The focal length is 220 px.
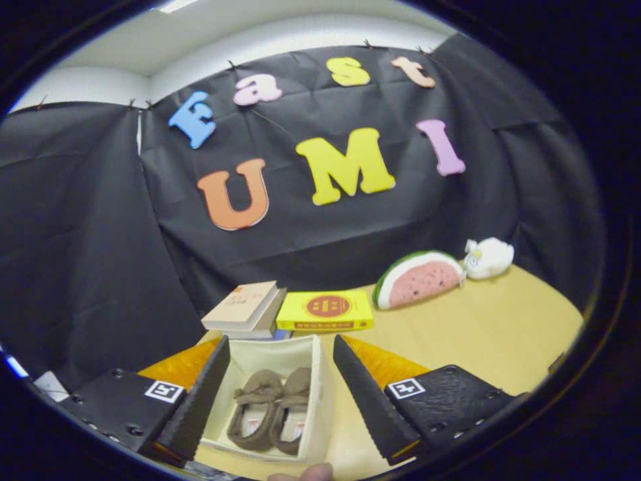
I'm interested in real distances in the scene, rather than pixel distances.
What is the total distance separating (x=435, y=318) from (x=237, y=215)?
2.869 ft

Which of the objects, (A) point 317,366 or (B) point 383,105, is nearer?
(A) point 317,366

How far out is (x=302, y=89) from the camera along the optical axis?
73.7cm

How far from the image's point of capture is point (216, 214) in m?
0.886

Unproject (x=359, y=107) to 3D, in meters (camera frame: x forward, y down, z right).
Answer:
(0.758, -0.666, 0.201)

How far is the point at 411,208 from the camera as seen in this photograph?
0.853 meters

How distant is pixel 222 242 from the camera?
3.007 feet

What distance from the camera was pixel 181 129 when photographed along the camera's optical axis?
2.555 feet

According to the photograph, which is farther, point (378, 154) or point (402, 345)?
point (378, 154)

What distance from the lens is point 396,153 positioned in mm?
812

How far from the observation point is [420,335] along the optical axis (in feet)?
1.473

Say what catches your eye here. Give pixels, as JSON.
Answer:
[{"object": "small square white marker", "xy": [165, 391]}]

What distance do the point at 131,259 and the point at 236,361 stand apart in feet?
2.471

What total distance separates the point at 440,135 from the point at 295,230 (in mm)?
861

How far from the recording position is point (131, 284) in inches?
25.07

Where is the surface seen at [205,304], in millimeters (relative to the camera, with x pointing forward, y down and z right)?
(986, 396, -601)

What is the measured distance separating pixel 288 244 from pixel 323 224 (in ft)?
0.577

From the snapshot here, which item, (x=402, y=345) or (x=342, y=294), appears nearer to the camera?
(x=402, y=345)
